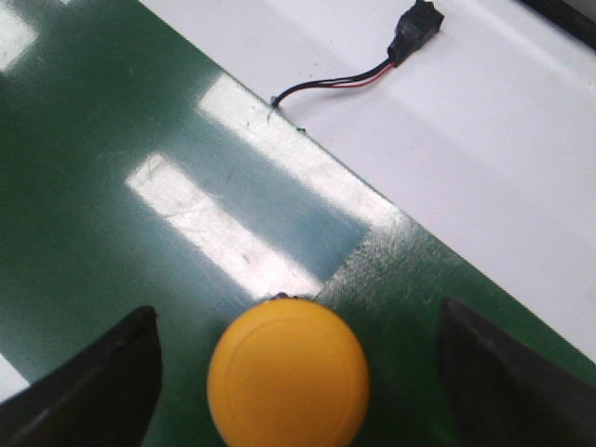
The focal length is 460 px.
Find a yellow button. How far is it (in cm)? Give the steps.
Position in the image: (289, 377)
Edge pixels: (209, 372), (367, 372)
Span in pixels = 367 − 209 = 158 px
Actual span ≈ 4.0 cm
Depth = focal length × actual span / span in pixels = 460 × 4.0 / 158 = 11.6 cm
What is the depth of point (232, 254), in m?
0.187
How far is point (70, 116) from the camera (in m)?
0.209
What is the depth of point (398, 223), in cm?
18.8
